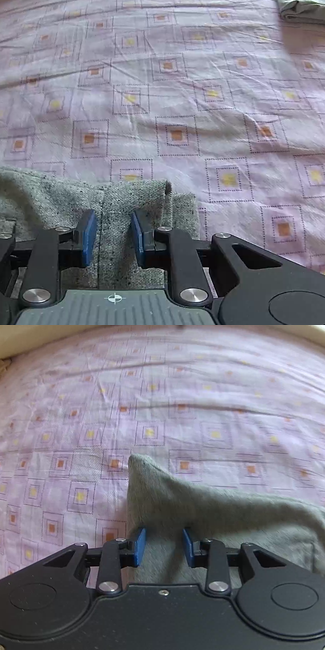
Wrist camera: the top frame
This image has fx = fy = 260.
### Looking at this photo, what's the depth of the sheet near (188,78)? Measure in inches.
Somewhere near 10.4 inches.

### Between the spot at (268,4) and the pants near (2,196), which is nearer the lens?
The pants near (2,196), by the look of it.

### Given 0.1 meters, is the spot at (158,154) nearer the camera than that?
No

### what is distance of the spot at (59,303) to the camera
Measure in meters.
Roughly 0.053 meters from the viewpoint.

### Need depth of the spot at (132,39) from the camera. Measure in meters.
Its depth is about 0.298 meters.

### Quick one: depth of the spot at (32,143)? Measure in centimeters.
Its depth is about 25.1 centimeters.

